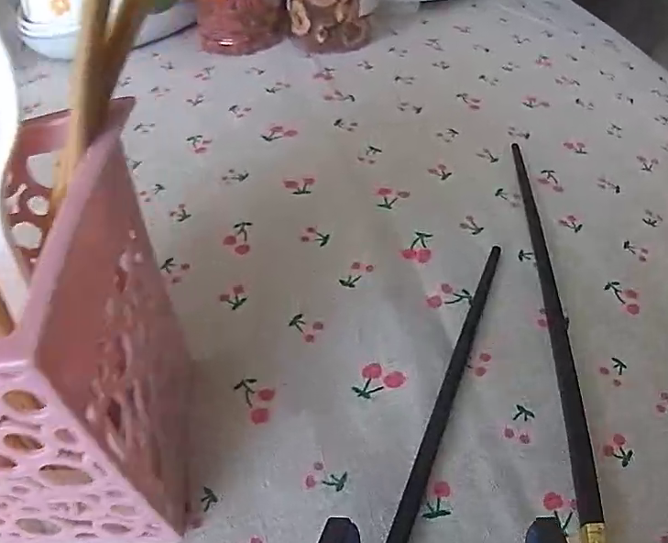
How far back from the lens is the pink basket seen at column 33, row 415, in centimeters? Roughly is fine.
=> 9 cm
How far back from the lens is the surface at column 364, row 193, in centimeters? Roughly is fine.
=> 26 cm
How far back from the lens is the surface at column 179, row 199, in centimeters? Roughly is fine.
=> 26 cm
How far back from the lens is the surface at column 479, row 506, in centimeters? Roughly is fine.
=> 16 cm
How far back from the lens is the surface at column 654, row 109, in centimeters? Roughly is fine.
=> 33 cm
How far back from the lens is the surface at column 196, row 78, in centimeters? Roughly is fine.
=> 34 cm
